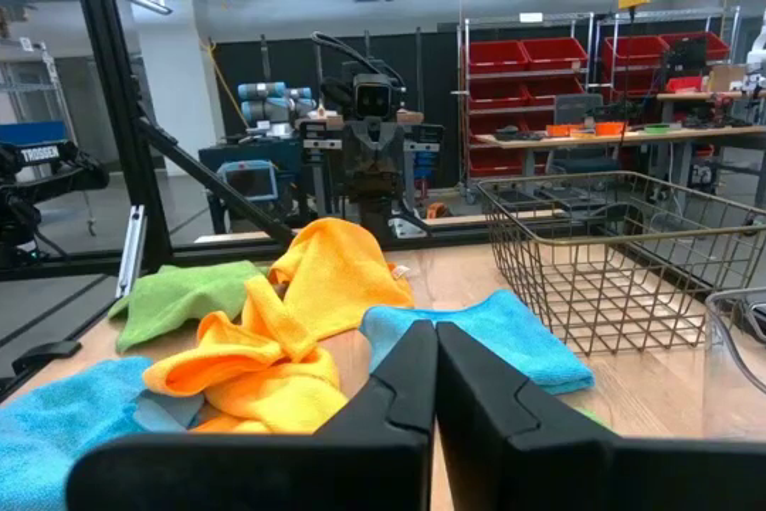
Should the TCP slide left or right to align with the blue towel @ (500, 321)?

With the gripper as reference, the blue towel @ (500, 321) sits to the right.

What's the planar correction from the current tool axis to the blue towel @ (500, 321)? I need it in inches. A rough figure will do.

The sideways and vertical offset from the gripper's axis to the blue towel @ (500, 321) is 4 inches right and 6 inches down.

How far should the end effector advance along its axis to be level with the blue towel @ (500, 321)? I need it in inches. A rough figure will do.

Along the tool axis, the blue towel @ (500, 321) sits beyond the tool tip by 12 inches.

